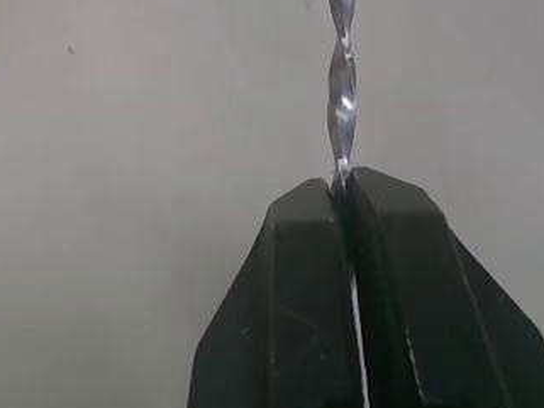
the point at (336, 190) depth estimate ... 9.5 centimeters
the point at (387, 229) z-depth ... 7.4 centimeters
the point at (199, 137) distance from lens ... 14.5 centimeters
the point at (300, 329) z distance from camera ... 6.3 centimeters
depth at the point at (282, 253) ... 7.1 centimeters
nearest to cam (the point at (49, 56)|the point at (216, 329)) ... The point at (216, 329)
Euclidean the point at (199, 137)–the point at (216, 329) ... 8.0 centimeters
